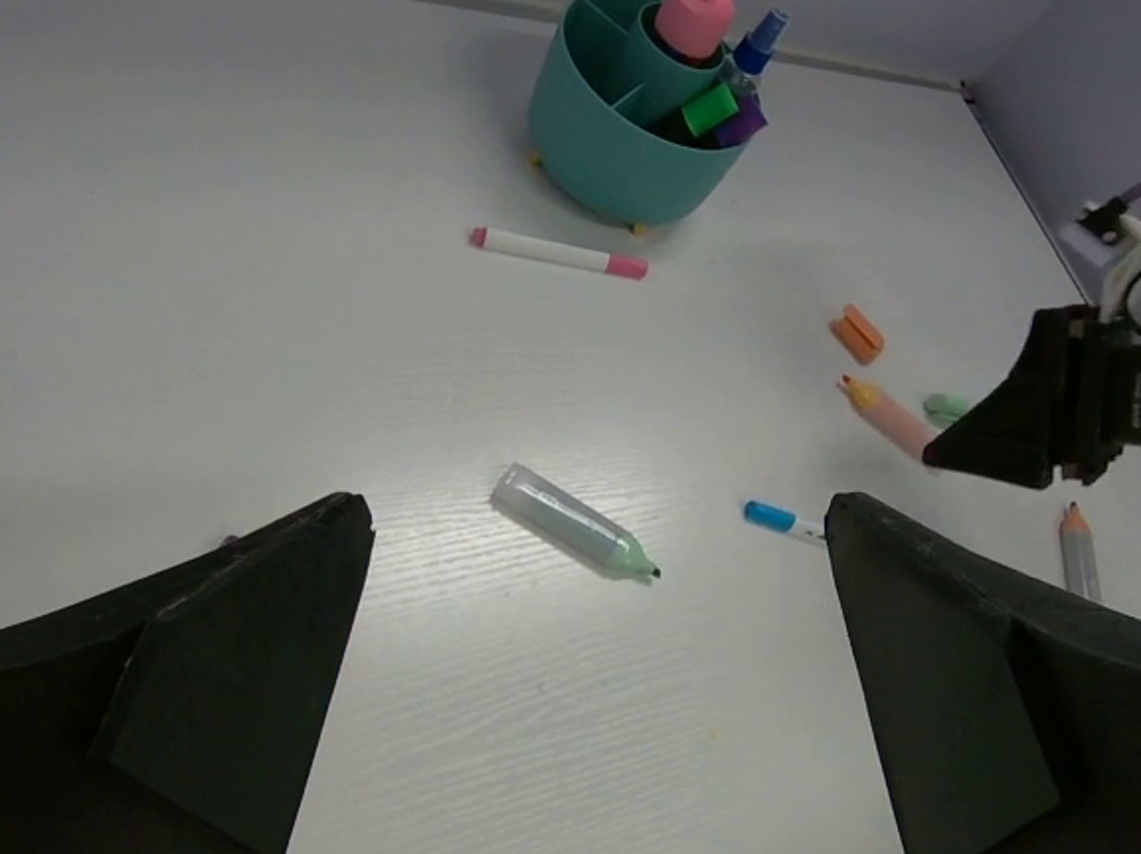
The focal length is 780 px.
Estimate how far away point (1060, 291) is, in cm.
76.9
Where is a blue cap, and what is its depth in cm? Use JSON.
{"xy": [754, 50], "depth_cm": 49.0}
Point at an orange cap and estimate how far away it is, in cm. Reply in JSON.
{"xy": [861, 337], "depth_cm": 58.8}
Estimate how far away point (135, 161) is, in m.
0.42
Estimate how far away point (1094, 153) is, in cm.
82.0
